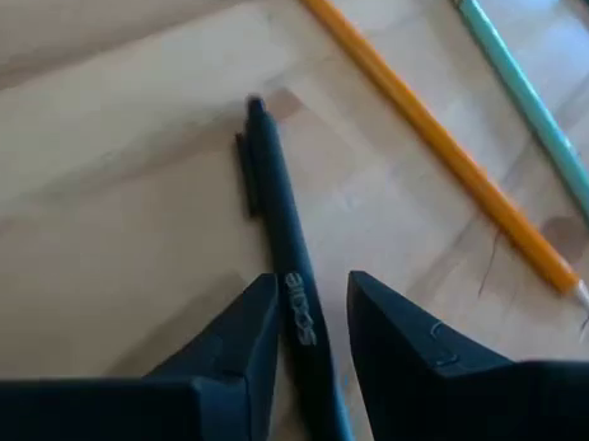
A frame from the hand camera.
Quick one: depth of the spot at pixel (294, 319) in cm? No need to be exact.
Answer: 11cm
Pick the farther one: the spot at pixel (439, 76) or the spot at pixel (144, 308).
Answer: the spot at pixel (439, 76)
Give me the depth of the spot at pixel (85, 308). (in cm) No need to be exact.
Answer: 10cm
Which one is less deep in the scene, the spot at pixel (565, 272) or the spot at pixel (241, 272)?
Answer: the spot at pixel (241, 272)
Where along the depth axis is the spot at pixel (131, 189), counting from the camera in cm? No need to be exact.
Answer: 12cm
